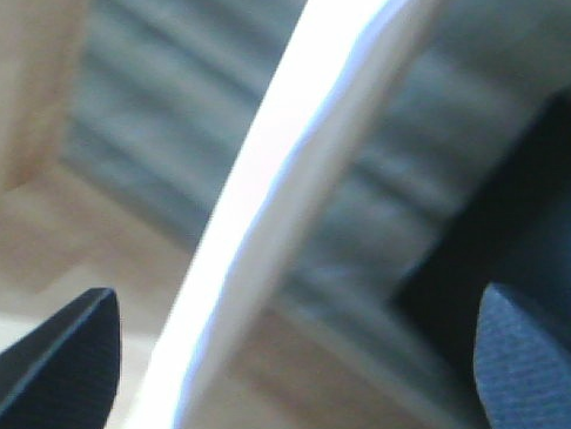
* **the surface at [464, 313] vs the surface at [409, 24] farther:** the surface at [464, 313]
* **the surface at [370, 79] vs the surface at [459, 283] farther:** the surface at [459, 283]
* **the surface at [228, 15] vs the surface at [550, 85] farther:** the surface at [228, 15]
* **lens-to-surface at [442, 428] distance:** 70.4 cm
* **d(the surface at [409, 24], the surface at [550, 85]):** 30.1 cm
